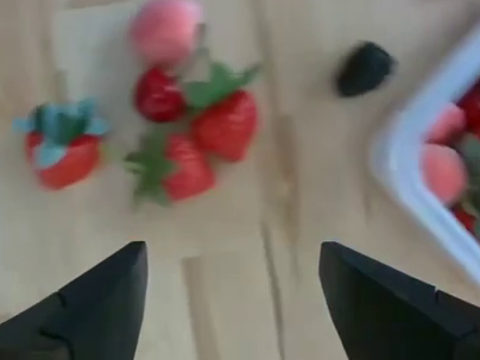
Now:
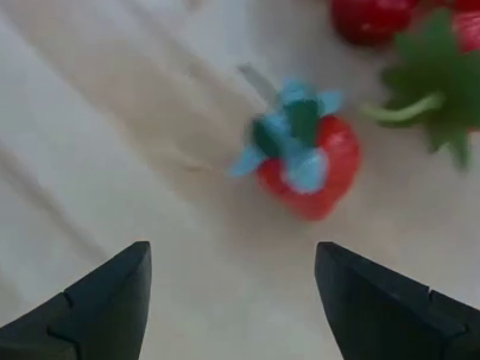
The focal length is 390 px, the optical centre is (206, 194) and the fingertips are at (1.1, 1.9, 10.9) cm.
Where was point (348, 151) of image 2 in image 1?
[82, 160]
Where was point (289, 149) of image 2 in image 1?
[48, 135]
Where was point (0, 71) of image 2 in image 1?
out of view
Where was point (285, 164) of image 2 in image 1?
[41, 142]
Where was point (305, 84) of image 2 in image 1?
[95, 106]
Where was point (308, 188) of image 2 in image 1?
[43, 164]
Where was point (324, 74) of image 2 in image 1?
[113, 109]
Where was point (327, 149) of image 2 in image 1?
[70, 150]
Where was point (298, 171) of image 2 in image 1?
[45, 151]
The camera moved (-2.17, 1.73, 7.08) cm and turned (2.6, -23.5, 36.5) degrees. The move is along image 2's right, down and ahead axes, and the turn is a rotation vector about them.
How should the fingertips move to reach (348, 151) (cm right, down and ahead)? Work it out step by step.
Match in image 1: (82, 160)
Lens distortion: small
Corrected for the turn = (82, 160) rotated by (-2.6, 23.5, -36.5) degrees = (245, 206)
Disparity in x = 245 − 348 = -103 px
Pixels from centre = 245 − 206 = 39 px
Depth = (focal length × move right − pixels from centre × move ahead) ÷ disparity = (390 × (-2.17) − 39 × 7.08) ÷ (-103) = (-846.3 − 276.12) ÷ (-103) = -1122.42 ÷ (-103) = 10.9 cm
Right of the camera = (x − centre x) × depth ÷ focal length = (348 − 206) × 10.9 ÷ 390 = 4.0 cm
Down from the camera = (y − centre y) × depth ÷ focal length = (151 − 194) × 10.9 ÷ 390 = -1.2 cm
From the fingertips = (right, down, depth) − fingertips = (4.0, -1.2, 10.9) − (1.1, 1.9, 10.9) = (2.9, -3.1, 0.0) cm
Between the fingers? no
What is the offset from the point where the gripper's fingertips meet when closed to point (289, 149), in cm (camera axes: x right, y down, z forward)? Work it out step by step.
Match in image 1: (48, 135)
Lens distortion: small
Corrected for the turn = (48, 135) rotated by (-2.6, 23.5, -36.5) degrees = (208, 206)
Disparity in x = 208 − 289 = -81 px
Pixels from centre = 208 − 206 = 2 px
Depth = (focal length × move right − pixels from centre × move ahead) ÷ disparity = (390 × (-2.17) − 2 × 7.08) ÷ (-81) = (-846.3 − 14.16) ÷ (-81) = -860.46 ÷ (-81) = 10.6 cm
Right of the camera = (x − centre x) × depth ÷ focal length = (289 − 206) × 10.6 ÷ 390 = 2.3 cm
Down from the camera = (y − centre y) × depth ÷ focal length = (149 − 194) × 10.6 ÷ 390 = -1.2 cm
From the fingertips = (right, down, depth) − fingertips = (2.3, -1.2, 10.6) − (1.1, 1.9, 10.9) = (1.2, -3.1, -0.3) cm
Between the fingers? no
